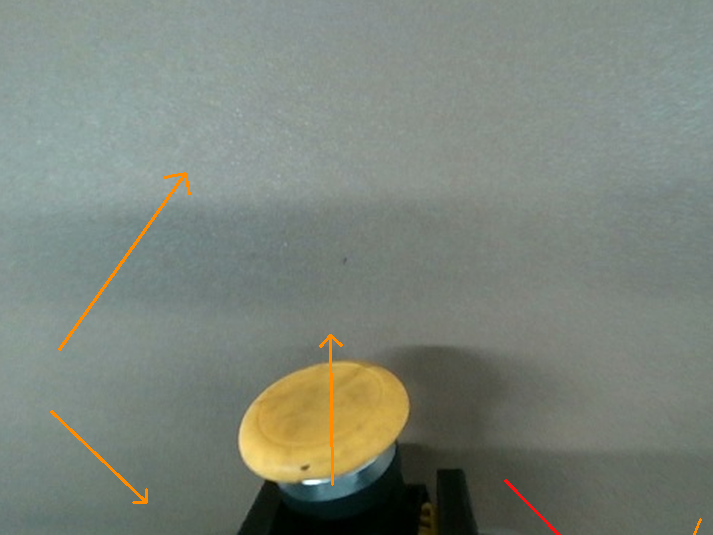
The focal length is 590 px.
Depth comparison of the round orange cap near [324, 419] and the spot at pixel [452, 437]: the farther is the spot at pixel [452, 437].
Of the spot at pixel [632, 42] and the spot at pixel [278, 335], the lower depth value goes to the spot at pixel [632, 42].
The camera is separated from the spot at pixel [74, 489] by 19.5 cm.
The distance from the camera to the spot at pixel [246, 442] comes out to 13.0 cm.
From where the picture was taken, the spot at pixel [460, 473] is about 15.2 cm away.
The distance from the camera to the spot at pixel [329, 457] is 11.9 cm.
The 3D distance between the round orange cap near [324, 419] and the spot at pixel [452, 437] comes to 5.1 cm.
